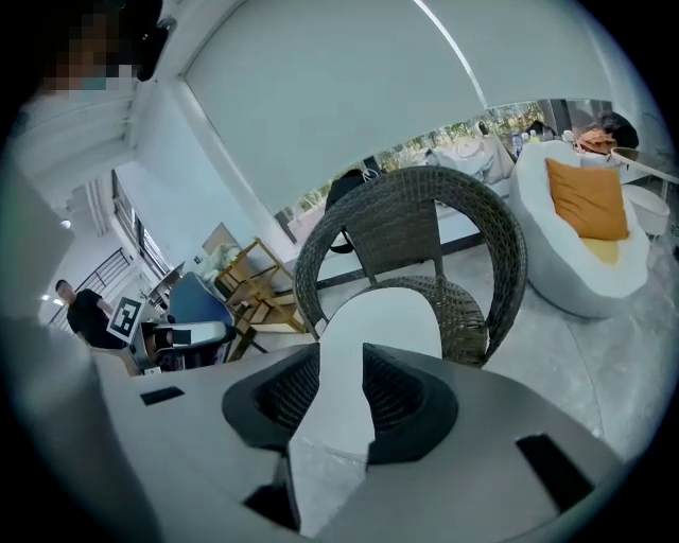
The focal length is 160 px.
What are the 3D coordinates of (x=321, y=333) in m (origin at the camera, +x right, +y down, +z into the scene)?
(-0.057, 0.187, 0.448)

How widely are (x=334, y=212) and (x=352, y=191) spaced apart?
86 millimetres

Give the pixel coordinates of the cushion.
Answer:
[387,319]

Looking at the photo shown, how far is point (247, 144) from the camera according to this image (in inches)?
35.73

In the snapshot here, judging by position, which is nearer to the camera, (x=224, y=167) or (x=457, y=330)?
(x=457, y=330)

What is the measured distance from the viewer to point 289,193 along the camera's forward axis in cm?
110.8

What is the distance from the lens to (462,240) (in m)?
0.85

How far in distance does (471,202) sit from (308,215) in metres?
0.95

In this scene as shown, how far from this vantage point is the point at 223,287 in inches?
49.46

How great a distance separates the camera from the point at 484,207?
220 millimetres

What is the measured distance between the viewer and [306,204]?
49.20 inches

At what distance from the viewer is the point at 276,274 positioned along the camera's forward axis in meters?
1.39

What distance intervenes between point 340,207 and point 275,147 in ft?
2.91

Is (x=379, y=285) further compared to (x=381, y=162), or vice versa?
(x=381, y=162)

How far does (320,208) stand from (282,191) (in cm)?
34.8

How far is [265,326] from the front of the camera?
1.13m

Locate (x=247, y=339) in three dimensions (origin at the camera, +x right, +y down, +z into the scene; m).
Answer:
(-0.827, 0.622, 1.234)

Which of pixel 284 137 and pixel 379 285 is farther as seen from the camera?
pixel 284 137
